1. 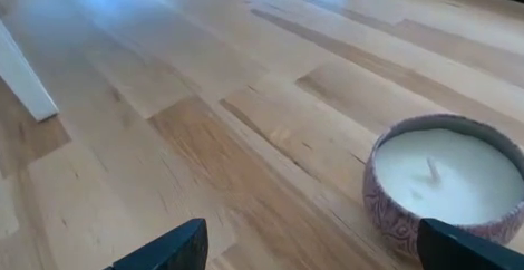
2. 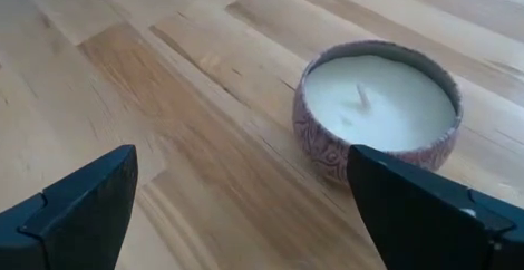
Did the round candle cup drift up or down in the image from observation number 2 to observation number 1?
Down.

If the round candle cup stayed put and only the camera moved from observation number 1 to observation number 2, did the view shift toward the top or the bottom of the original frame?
The bottom.

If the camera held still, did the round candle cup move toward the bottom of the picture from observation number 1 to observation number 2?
No.

